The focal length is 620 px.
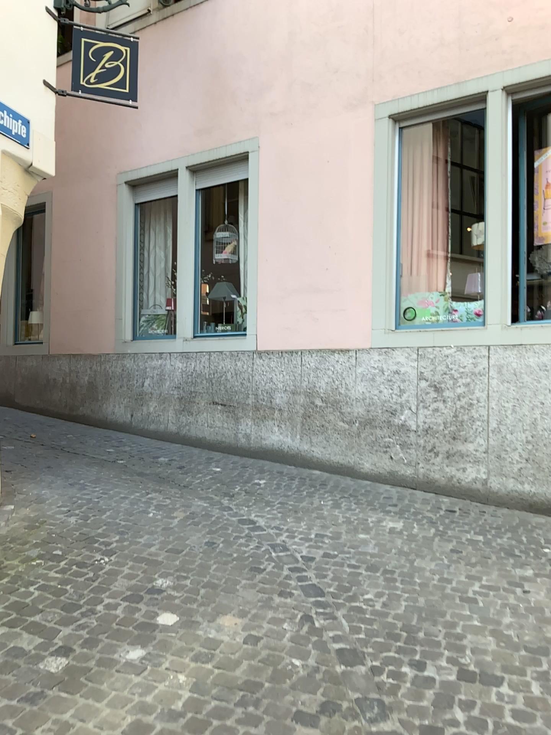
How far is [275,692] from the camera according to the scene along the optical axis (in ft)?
7.57

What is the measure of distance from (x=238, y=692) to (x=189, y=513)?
2.10m

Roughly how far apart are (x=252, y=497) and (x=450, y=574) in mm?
1850

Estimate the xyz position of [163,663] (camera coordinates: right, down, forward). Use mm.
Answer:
(-450, 1184, 2447)

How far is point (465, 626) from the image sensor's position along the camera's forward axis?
112 inches

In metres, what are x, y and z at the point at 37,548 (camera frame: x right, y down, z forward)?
(-1.39, 1.06, 3.58)

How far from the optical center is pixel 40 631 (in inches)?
105

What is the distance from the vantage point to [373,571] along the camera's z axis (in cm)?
348

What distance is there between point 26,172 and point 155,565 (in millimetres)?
2860

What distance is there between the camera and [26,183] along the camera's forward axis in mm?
4340

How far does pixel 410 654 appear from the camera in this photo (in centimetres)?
259

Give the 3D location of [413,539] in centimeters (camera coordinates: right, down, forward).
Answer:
(90, 114, 403)

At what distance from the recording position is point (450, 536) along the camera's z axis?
4102 millimetres

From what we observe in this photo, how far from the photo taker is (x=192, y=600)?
3.02 meters

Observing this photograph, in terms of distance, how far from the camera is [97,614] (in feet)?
9.28
